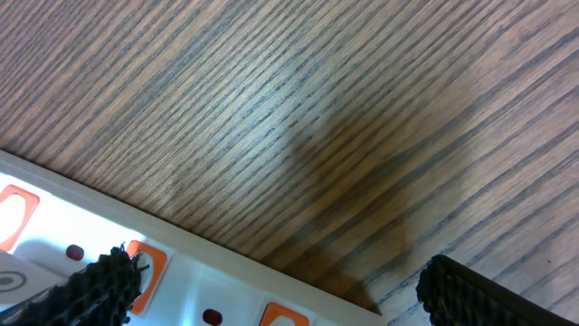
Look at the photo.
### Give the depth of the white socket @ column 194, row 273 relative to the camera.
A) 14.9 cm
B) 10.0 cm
B) 10.0 cm

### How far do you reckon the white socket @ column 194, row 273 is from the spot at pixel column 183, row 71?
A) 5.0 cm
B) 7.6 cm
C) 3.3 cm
B) 7.6 cm

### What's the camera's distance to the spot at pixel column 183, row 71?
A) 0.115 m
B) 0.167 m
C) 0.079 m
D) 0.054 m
A) 0.115 m

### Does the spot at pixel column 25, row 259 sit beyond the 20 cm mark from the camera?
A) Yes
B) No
B) No

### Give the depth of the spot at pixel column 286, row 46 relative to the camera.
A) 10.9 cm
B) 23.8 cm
A) 10.9 cm

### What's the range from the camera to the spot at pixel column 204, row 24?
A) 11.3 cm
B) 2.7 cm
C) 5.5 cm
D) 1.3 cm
A) 11.3 cm

